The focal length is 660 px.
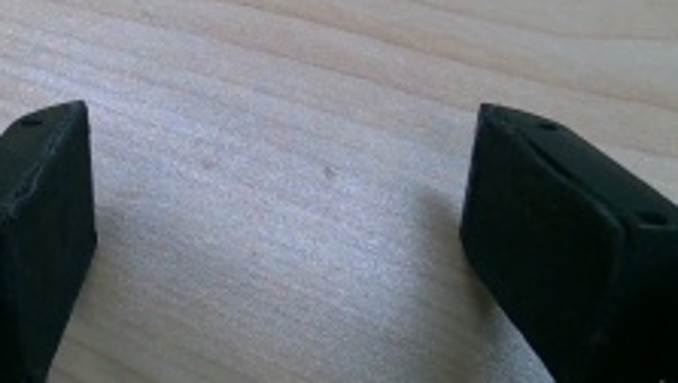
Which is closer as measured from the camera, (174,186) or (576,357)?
(576,357)

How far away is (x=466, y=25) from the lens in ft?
0.43

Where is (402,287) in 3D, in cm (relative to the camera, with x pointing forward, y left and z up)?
(10.7, -0.9, -1.5)

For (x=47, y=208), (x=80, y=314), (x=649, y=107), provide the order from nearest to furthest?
(x=47, y=208) < (x=80, y=314) < (x=649, y=107)

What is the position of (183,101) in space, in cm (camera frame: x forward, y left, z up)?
(11.5, 2.8, 1.6)

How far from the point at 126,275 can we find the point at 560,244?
0.06m

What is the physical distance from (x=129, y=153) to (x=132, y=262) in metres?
0.02

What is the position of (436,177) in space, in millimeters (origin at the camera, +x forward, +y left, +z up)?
(116, -16, 3)

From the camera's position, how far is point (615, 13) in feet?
0.45

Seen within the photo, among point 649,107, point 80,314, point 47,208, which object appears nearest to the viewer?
point 47,208

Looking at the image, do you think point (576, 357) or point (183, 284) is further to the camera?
point (183, 284)

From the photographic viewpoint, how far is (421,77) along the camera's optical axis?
0.12 meters

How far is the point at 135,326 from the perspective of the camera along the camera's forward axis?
9.8cm

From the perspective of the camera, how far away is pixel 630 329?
0.07 meters

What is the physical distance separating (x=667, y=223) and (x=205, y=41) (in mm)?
82

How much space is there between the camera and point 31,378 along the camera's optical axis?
6.8cm

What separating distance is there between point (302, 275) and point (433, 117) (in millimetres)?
38

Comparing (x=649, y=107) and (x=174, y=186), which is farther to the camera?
(x=649, y=107)

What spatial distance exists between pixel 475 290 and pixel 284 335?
3.1 centimetres

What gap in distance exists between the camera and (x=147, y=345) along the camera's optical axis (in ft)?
0.32

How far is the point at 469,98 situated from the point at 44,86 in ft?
0.25

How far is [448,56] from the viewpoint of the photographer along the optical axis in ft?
0.42

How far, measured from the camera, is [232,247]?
0.345ft
